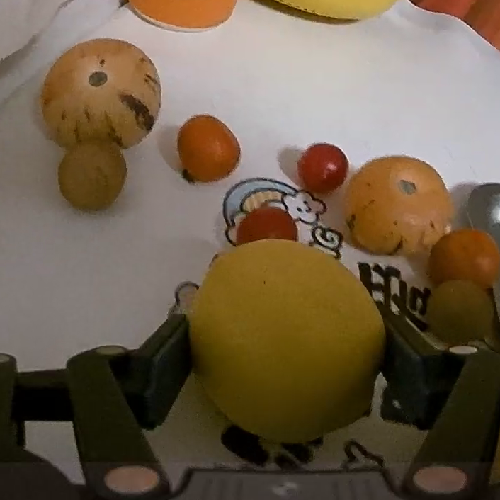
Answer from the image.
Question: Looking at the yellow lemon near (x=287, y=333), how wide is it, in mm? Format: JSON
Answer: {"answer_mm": 50}

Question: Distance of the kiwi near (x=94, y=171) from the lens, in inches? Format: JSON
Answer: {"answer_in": 7.3}

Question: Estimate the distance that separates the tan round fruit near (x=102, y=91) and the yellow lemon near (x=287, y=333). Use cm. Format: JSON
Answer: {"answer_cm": 12.5}

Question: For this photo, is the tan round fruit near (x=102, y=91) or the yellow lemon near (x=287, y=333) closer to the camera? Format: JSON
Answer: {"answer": "yellow lemon"}

